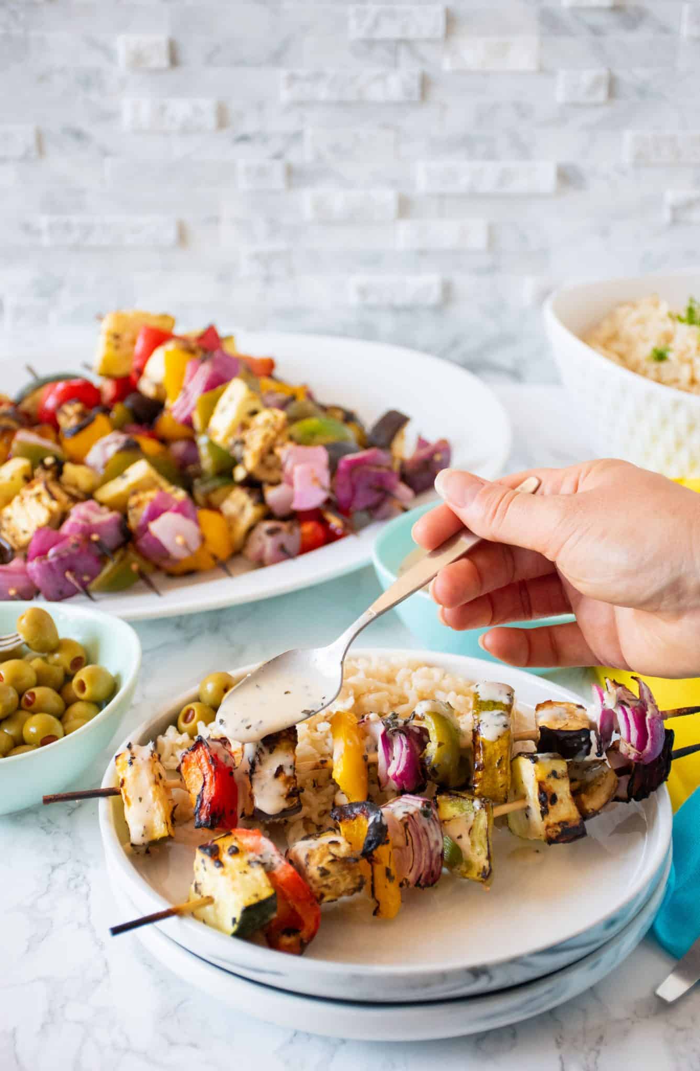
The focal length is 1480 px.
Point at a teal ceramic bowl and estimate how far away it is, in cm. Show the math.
Location: (421, 601)
Edge pixels: (376, 539), (533, 672)
Apparent span = √((533 - 376)² + (672 - 539)²) = 206 px
Physical span ≈ 11.0 cm
Distance from the camera = focal length × physical span / apparent span = 1480 × 11.0 / 206 = 79.0 cm
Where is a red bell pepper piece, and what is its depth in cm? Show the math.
Location: (289, 897)
Edge pixels: (256, 829), (304, 948)
Apparent span = √((304 - 256)² + (948 - 829)²) = 128 px
Physical span ≈ 4.9 cm
Distance from the camera = focal length × physical span / apparent span = 1480 × 4.9 / 128 = 56.7 cm
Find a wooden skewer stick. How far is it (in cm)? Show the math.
Location: (96, 794)
Edge pixels: (42, 799), (183, 783)
Apparent span = √((183 - 42)² + (799 - 783)²) = 142 px
Physical span ≈ 5.9 cm
Distance from the camera = focal length × physical span / apparent span = 1480 × 5.9 / 142 = 61.5 cm
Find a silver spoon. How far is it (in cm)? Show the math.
Location: (323, 665)
Edge pixels: (226, 736), (538, 479)
Apparent span = √((538 - 226)² + (736 - 479)²) = 404 px
Physical span ≈ 18.3 cm
Distance from the camera = focal length × physical span / apparent span = 1480 × 18.3 / 404 = 67.0 cm
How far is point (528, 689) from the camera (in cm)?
70.3
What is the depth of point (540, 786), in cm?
61.0
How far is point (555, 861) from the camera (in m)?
0.62
